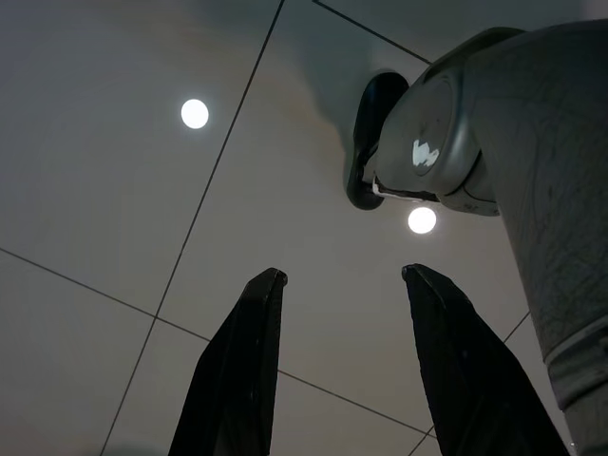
Which is nearer to the camera, would you say: the spot at <346, 128> or the spot at <190, 265>?
[A] the spot at <190, 265> [B] the spot at <346, 128>

[B]

Which is nearer to the camera, would you say: the spot at <130, 313> or the spot at <366, 198>?
[A] the spot at <366, 198> [B] the spot at <130, 313>

[A]

distance camera the spot at <426, 256>
[A] 25 inches [B] 70 inches [C] 35 inches [D] 49 inches

[A]

Distance of the spot at <130, 313> relative to the spot at <366, 198>?
[A] 36 inches [B] 18 inches

[B]

